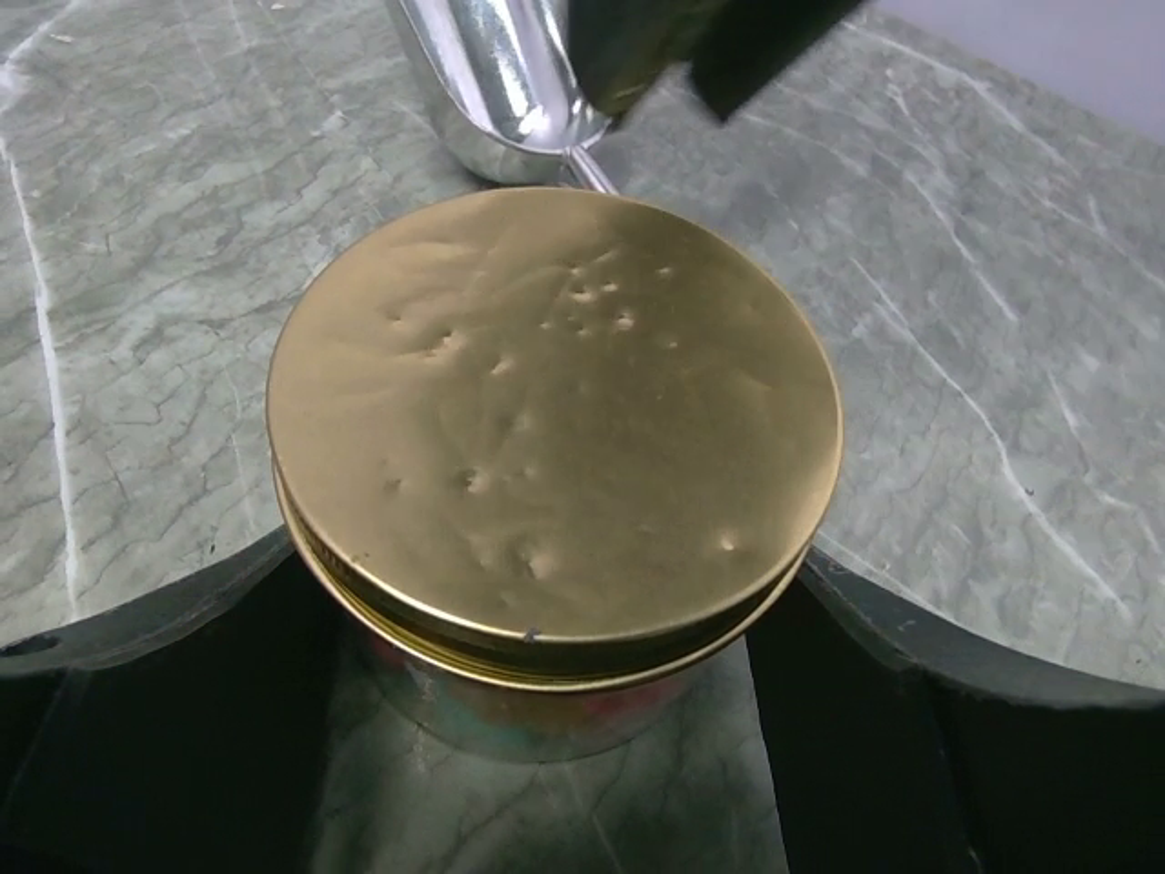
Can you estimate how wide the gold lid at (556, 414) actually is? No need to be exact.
3 inches.
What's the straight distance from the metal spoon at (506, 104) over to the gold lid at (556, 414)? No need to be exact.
7 inches.
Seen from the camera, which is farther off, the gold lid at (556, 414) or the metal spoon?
The metal spoon.
